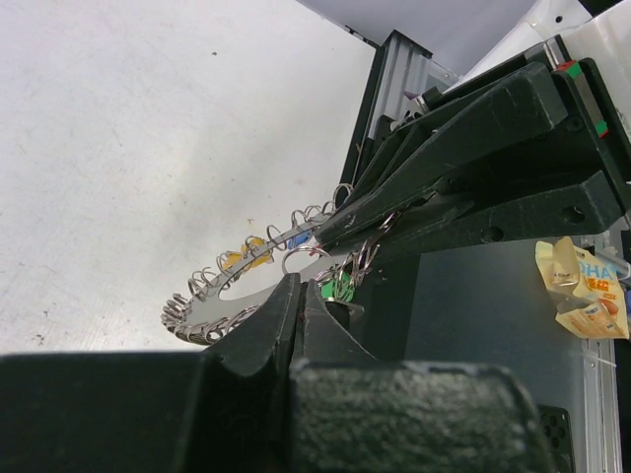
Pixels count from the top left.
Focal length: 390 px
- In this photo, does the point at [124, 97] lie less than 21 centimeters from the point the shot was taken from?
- nope
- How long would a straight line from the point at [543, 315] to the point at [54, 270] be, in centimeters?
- 73.7 centimeters
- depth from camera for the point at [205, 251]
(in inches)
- 18.9 inches
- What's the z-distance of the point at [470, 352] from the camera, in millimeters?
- 592 millimeters
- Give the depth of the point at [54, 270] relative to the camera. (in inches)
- 16.2 inches
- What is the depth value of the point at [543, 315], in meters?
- 0.674 meters
